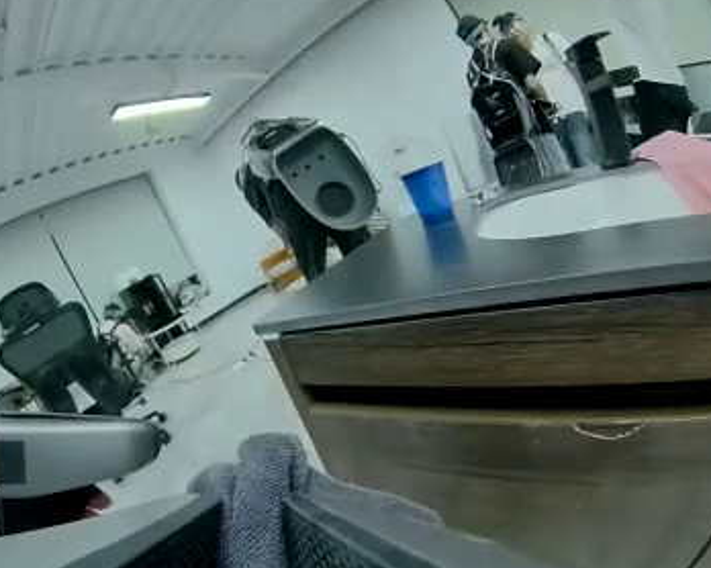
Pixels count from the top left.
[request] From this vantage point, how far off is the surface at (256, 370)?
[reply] Depth: 205 cm.
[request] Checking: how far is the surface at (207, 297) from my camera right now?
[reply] The surface at (207, 297) sits about 428 cm away.
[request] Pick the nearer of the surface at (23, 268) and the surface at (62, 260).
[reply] It looks like the surface at (23, 268) is nearer.
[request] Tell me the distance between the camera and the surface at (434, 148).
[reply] Maybe 337 cm.
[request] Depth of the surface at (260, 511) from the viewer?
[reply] About 8 cm from the camera.
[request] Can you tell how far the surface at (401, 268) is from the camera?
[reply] That's 29 cm.
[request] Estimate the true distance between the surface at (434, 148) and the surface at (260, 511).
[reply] Around 373 cm.
